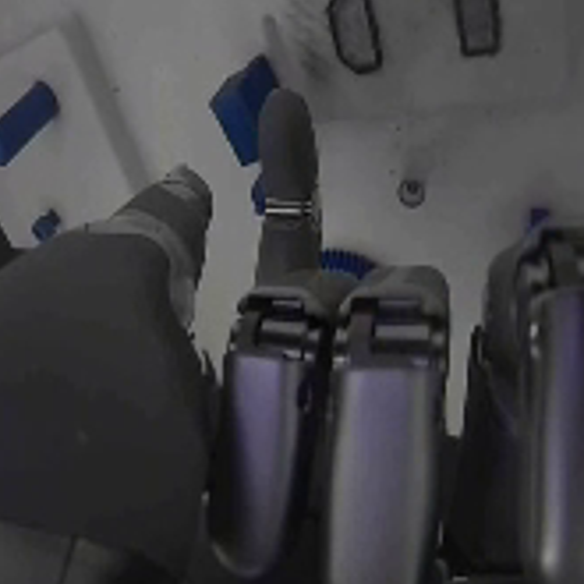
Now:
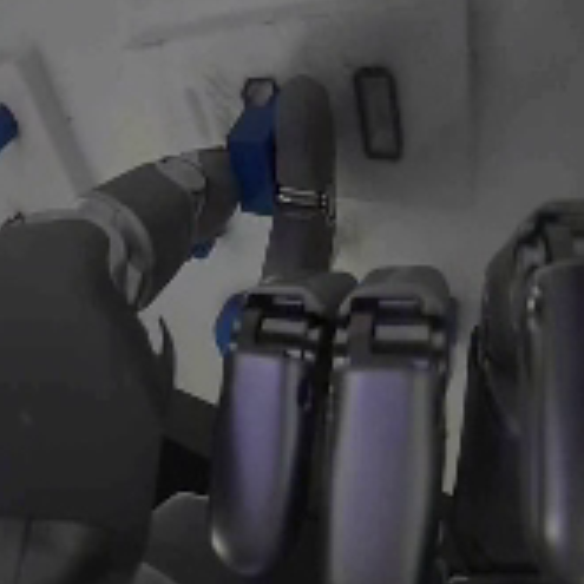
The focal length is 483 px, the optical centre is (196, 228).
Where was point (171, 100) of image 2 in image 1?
[245, 34]
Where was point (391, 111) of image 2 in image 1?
[489, 0]
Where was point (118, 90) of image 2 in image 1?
[177, 41]
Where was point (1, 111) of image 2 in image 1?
[38, 88]
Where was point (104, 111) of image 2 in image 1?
[159, 70]
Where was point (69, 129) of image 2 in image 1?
[115, 100]
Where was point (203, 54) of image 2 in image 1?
out of view
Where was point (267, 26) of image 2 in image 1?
out of view
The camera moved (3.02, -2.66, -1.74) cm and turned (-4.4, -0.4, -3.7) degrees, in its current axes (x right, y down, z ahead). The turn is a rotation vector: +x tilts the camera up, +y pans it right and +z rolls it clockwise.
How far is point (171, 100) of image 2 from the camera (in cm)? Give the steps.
Match in image 1: (245, 34)
Lens distortion: too large to triangulate
Depth: about 17.1 cm
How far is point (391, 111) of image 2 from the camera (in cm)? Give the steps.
Match in image 1: (489, 0)
Lens distortion: too large to triangulate
Depth: about 12.4 cm
